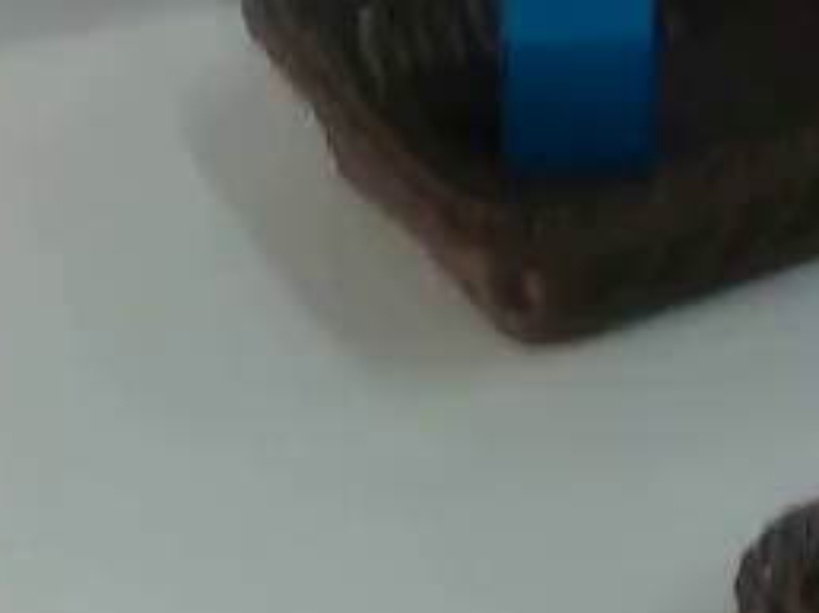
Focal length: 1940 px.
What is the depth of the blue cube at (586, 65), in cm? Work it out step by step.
Physical size ≈ 4.9 cm
Edge pixels: (503, 68), (656, 64)
Size in pixels = √((656 − 503)² + (68 − 64)²) = 153 px
Distance from the camera = focal length × physical size ÷ size in pixels = 1940 × 4.9 ÷ 153 = 62.1 cm
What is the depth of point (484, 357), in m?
0.625
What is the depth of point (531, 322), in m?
0.609
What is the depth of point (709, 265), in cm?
61.7
